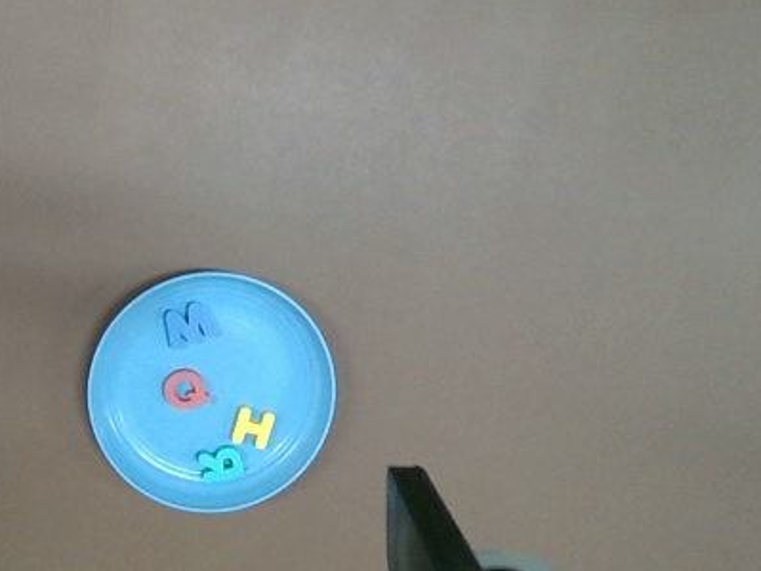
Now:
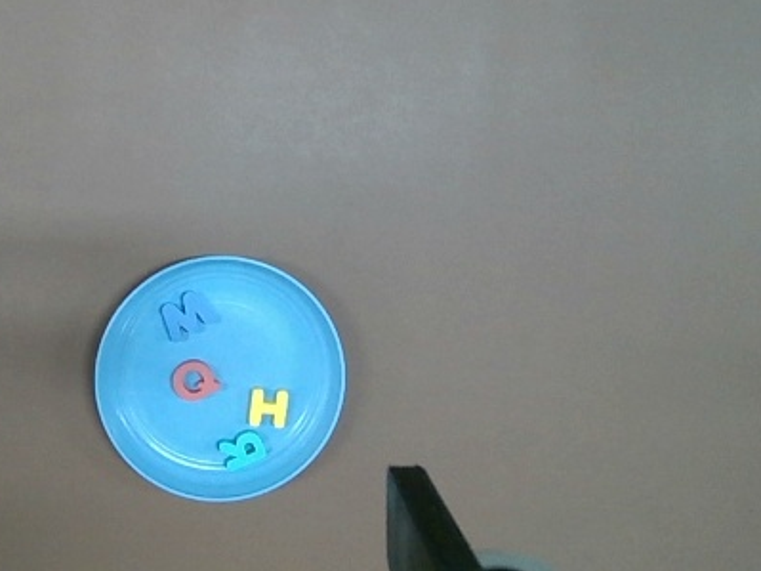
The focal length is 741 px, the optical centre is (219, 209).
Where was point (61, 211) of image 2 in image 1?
[83, 202]
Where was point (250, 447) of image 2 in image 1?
[229, 463]
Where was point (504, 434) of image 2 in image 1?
[475, 487]
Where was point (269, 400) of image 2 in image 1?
[255, 419]
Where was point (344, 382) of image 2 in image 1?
[331, 415]
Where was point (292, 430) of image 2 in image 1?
[273, 452]
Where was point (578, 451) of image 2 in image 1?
[542, 515]
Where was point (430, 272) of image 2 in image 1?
[431, 320]
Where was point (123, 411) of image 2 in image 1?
[111, 409]
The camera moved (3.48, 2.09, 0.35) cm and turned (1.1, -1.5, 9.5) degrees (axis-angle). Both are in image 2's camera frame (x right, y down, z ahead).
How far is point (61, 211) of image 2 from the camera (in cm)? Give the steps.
Match in image 1: (83, 202)
Lens distortion: small
With the camera's turn undone = (83, 202) rotated by (-1.1, 1.5, -9.5) degrees = (105, 237)
Disparity in x = 105 - 61 = 44 px
Pixels from centre = 105 - 219 = -114 px
Depth = (focal length × move right - pixels from centre × move ahead) / disparity = (741 × 3.48 - (-114) × 0.35) / 44 = (2578.68 - (-39.9)) / 44 = 2618.58 / 44 = 59.5 cm
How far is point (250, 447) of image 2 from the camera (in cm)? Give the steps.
Match in image 1: (229, 463)
Lens distortion: small
With the camera's turn undone = (229, 463) rotated by (-1.1, 1.5, -9.5) degrees = (292, 473)
Disparity in x = 292 - 250 = 42 px
Pixels from centre = 292 - 219 = 73 px
Depth = (focal length × move right - pixels from centre × move ahead) / disparity = (741 × 3.48 - 73 × 0.35) / 42 = (2578.68 - 25.55) / 42 = 2553.13 / 42 = 60.8 cm
